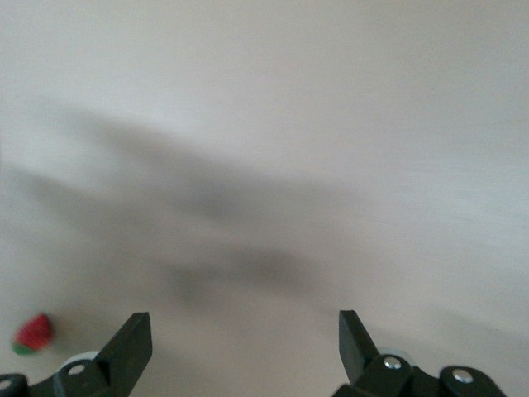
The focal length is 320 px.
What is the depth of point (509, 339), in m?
0.214
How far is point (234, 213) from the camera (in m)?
0.272
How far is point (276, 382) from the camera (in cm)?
26.2
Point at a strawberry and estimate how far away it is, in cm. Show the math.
Position in the image: (33, 332)
Opposite edges: (25, 323), (39, 350)
Span in the image = √((39 − 25)² + (350 − 323)²) = 30 px
True span ≈ 3.1 cm
Distance = focal length × true span / span in the image = 320 × 3.1 / 30 = 33.1 cm
